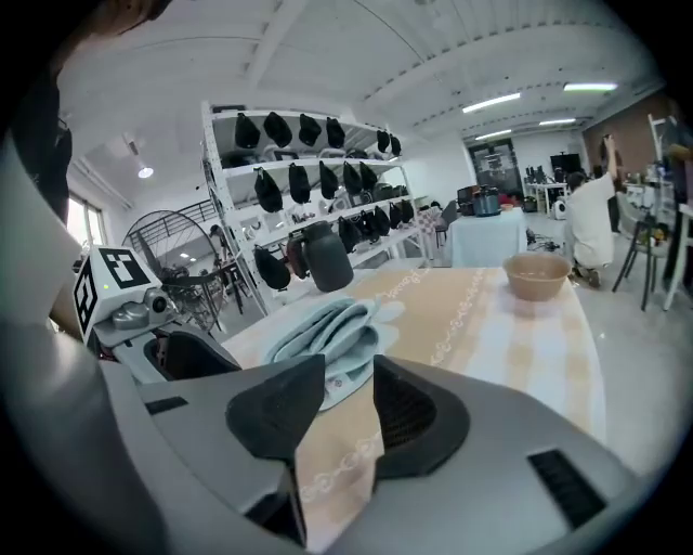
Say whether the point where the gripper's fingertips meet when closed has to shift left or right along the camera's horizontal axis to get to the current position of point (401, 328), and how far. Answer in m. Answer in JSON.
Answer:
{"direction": "right", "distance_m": 0.093}

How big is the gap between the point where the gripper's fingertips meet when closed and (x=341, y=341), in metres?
0.086

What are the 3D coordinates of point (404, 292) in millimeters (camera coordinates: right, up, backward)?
(127, -41, -367)

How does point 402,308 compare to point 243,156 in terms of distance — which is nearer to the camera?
point 402,308

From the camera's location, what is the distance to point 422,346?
207 mm

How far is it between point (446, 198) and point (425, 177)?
977 millimetres

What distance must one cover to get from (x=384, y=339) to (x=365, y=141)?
7.408 ft

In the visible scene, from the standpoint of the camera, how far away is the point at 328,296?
1.616 ft

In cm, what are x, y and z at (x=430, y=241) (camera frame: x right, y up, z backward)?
(126.7, 52.9, -237.8)

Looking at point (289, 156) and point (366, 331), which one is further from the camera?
point (289, 156)

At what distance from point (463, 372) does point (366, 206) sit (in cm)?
140.7

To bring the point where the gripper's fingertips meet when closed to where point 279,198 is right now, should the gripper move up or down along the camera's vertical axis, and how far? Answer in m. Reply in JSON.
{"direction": "up", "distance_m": 0.498}

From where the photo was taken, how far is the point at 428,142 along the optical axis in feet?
12.838

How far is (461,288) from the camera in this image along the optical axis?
0.948 ft

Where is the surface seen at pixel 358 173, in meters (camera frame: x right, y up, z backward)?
(0.081, 0.897, -1.310)

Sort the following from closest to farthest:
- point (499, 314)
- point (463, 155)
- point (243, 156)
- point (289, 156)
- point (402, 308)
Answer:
point (499, 314) → point (402, 308) → point (243, 156) → point (289, 156) → point (463, 155)

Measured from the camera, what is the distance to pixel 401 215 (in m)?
1.608

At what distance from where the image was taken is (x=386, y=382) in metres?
0.084

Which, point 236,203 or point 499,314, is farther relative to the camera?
point 236,203

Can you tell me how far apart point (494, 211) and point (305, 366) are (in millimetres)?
1828

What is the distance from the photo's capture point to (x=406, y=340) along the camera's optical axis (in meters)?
0.229

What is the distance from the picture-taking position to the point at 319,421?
14.9cm

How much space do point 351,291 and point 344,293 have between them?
0.81 inches

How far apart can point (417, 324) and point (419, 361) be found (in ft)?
0.246

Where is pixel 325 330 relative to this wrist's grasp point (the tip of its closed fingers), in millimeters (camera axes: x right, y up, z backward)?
(-24, -17, -91)

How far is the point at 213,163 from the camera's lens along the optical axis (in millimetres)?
619

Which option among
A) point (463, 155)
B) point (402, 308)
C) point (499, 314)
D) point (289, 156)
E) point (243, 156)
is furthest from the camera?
point (463, 155)
